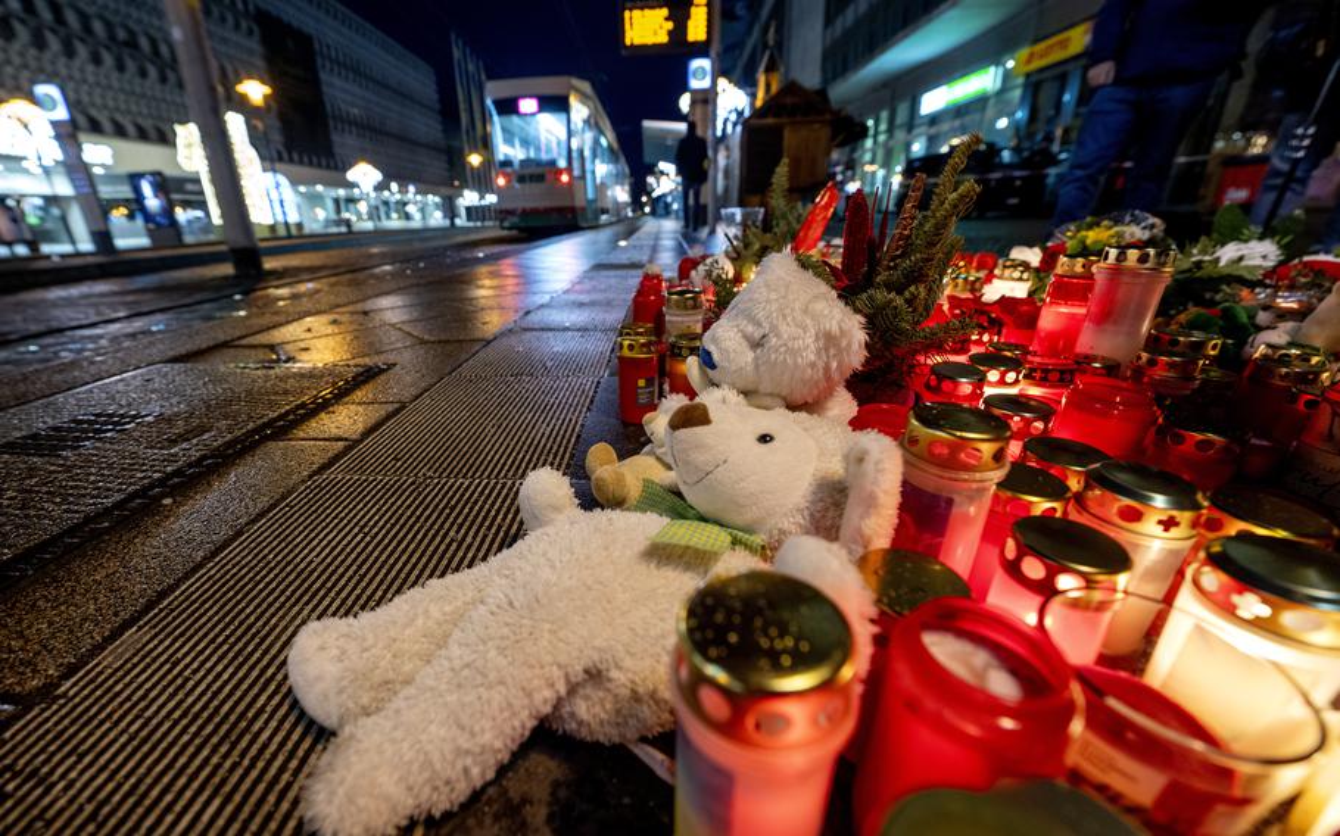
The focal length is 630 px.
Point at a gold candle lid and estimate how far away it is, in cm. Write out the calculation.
Pixel: (766, 660)
Edges: (688, 601), (850, 721)
Span in pixels = √((850 - 688)² + (721 - 601)²) = 202 px
Physical span ≈ 7.0 cm
Distance from the camera = focal length · physical span / span in pixels = 630 · 7.0 / 202 = 21.8 cm
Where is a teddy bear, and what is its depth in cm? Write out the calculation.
Pixel: (785, 343)
Edges: (703, 334), (865, 352)
Span in pixels = √((865 - 703)² + (352 - 334)²) = 163 px
Physical span ≈ 11.0 cm
Distance from the camera = focal length · physical span / span in pixels = 630 · 11.0 / 163 = 42.5 cm
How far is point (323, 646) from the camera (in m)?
0.378
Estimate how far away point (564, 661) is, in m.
0.333
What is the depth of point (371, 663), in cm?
36.9
